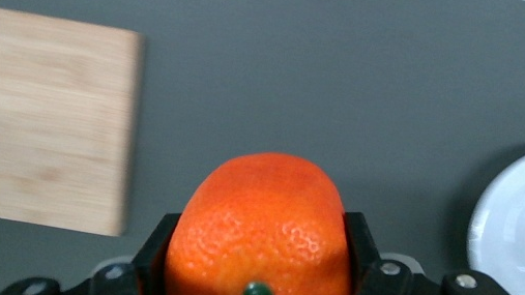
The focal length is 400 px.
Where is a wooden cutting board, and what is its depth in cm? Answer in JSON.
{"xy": [46, 86], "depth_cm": 44.1}
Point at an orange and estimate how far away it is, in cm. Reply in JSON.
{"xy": [258, 258], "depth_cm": 12.1}
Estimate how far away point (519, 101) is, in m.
0.443
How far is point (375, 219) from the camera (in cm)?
46.6
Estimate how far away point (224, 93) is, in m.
0.451
